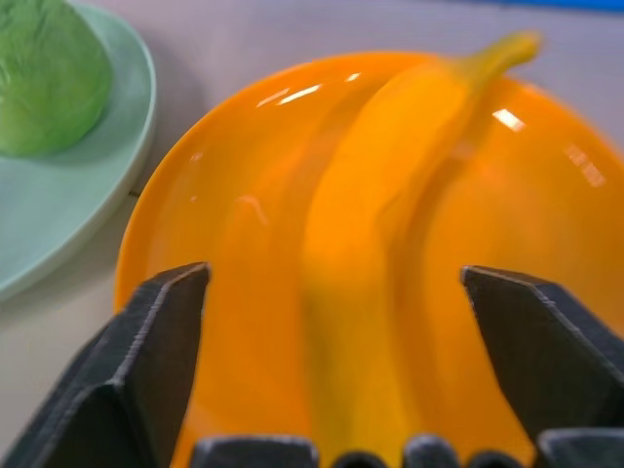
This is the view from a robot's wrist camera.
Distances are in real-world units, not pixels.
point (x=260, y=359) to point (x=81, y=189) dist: 0.120 metres.
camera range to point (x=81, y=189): 0.182 metres.
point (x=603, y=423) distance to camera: 0.061 metres.
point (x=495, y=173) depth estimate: 0.165 metres.
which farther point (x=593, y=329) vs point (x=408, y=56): Point (x=408, y=56).
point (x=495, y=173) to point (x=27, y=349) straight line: 0.208 metres.
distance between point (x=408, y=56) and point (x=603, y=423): 0.158 metres.
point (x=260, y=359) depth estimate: 0.140 metres.
